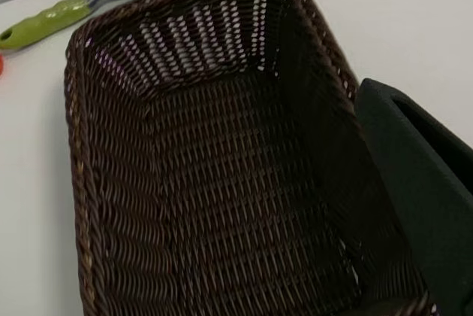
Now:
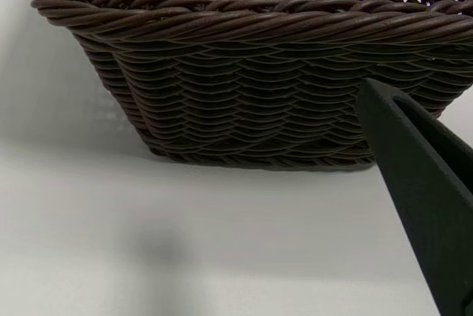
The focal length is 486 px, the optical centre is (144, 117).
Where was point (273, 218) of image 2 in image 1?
out of view
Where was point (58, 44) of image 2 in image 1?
hidden
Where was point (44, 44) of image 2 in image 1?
hidden
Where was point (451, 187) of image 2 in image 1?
on the gripper
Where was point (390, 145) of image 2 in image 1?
on the gripper
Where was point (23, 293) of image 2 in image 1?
out of view
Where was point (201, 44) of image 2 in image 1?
out of view
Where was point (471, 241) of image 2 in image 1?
on the gripper
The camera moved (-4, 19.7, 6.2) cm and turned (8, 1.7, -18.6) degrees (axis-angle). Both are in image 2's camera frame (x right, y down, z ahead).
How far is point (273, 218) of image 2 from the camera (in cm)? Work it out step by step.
Same point in image 1: out of view, so can't triangulate
Depth ≈ 21.6 cm
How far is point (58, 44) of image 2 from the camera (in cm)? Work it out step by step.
Same point in image 1: hidden, so can't triangulate
Depth ≈ 31.9 cm
